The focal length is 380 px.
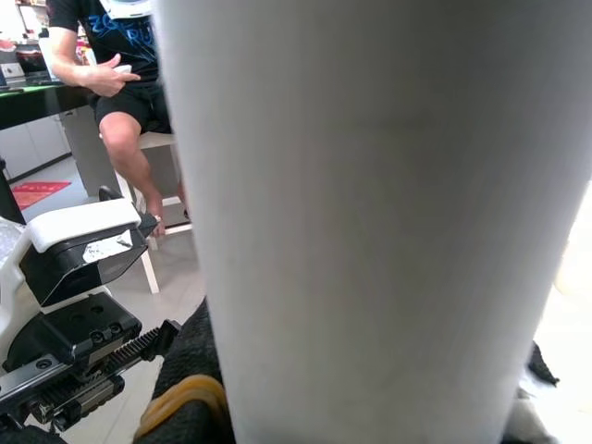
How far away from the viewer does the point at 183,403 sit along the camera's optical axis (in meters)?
0.067

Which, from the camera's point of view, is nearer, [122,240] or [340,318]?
[340,318]

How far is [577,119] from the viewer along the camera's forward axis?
43mm

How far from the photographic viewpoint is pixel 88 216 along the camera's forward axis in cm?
16.4

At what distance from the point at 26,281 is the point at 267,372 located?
155 mm

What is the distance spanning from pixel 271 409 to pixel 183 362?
19 mm

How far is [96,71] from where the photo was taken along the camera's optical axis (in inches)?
41.21

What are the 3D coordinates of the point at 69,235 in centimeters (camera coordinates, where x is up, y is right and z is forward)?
(-0.8, -9.5, 15.7)

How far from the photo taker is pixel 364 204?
1.84 inches

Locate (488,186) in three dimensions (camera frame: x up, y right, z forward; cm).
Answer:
(0.4, 2.3, 4.5)

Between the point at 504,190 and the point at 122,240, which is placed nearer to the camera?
the point at 504,190

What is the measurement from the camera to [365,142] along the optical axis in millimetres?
44

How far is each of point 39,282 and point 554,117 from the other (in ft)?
0.619

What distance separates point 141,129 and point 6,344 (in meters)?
1.059

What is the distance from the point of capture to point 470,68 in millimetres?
40

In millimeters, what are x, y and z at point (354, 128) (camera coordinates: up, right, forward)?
(11, 7, 44)

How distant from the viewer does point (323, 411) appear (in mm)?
61

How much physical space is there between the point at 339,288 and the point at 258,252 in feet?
0.041

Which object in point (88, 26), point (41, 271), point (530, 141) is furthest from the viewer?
point (88, 26)

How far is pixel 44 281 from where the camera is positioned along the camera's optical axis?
0.160 metres

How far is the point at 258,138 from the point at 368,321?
1.16 inches

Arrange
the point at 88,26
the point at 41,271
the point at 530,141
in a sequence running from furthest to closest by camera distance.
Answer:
the point at 88,26, the point at 41,271, the point at 530,141

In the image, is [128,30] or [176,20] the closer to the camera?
[176,20]
